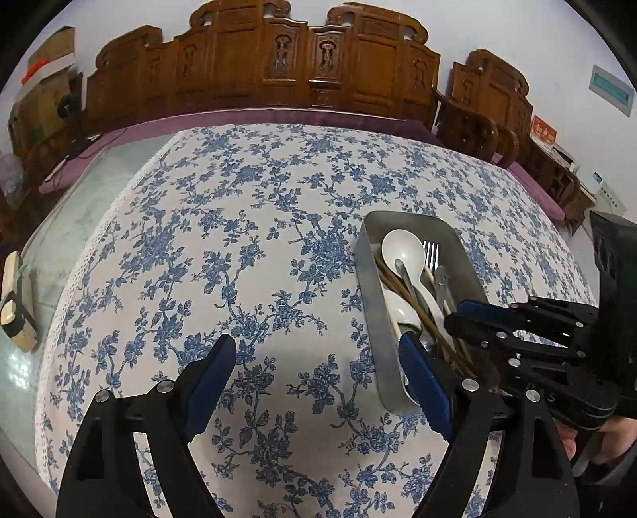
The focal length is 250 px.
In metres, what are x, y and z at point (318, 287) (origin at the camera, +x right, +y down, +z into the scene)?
(0.001, 0.017, 0.261)

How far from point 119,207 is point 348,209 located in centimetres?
39.3

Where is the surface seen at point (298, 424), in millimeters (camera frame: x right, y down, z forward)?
(-16, 127, 176)

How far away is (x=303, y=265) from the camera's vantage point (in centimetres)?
27.5

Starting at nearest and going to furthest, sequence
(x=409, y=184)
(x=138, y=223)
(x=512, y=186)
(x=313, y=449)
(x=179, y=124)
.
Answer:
1. (x=313, y=449)
2. (x=138, y=223)
3. (x=409, y=184)
4. (x=512, y=186)
5. (x=179, y=124)

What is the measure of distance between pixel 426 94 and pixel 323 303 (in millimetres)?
1324

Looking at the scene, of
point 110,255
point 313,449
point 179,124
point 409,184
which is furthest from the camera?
point 179,124

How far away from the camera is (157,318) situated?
0.214 meters

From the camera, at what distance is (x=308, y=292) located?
25.5 centimetres

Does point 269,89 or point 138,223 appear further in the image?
point 269,89

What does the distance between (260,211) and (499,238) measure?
41.7cm

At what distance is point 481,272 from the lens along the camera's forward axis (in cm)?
30.3

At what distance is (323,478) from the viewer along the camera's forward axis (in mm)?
147

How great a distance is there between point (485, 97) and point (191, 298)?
5.521ft

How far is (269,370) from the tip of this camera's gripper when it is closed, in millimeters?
100

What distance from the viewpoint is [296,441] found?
0.166 metres

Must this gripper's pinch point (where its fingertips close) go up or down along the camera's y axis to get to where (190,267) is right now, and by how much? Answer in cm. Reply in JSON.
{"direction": "up", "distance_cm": 4.0}

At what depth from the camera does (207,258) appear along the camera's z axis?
269mm

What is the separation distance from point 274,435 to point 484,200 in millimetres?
572

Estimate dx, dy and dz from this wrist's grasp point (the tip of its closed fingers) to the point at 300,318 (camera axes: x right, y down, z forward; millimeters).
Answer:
(-17, 11, 107)

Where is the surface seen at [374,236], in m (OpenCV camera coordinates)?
(0.069, -0.042, 0.291)

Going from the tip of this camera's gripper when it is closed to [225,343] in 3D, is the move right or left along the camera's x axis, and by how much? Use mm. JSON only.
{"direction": "left", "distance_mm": 44}

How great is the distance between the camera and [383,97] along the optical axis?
97.7 centimetres

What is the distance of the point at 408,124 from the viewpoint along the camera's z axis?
3.274ft

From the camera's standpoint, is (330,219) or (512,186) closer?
(330,219)

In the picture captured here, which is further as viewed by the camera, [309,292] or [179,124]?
[179,124]

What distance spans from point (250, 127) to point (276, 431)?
615 mm
